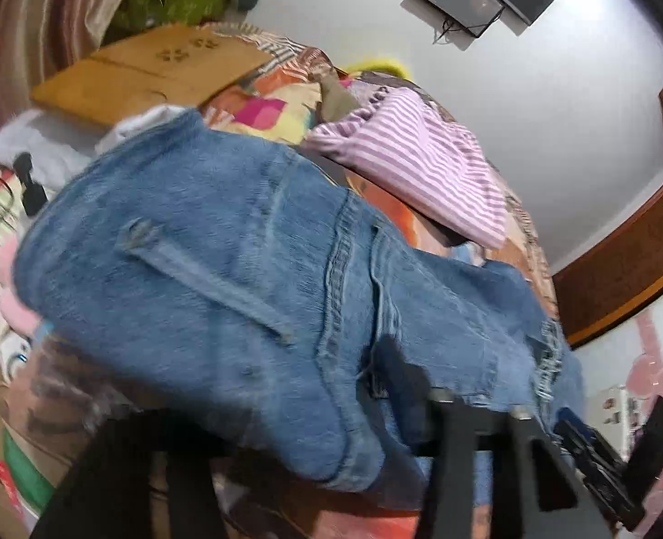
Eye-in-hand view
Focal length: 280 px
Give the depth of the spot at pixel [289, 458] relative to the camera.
0.073 m
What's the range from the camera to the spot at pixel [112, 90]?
0.270 m
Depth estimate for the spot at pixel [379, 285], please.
0.151 m
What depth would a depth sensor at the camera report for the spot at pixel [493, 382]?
0.166 m
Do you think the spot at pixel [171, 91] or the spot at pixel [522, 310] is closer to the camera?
the spot at pixel [522, 310]
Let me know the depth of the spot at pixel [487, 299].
0.231 m
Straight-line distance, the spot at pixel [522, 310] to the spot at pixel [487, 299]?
0.056 m
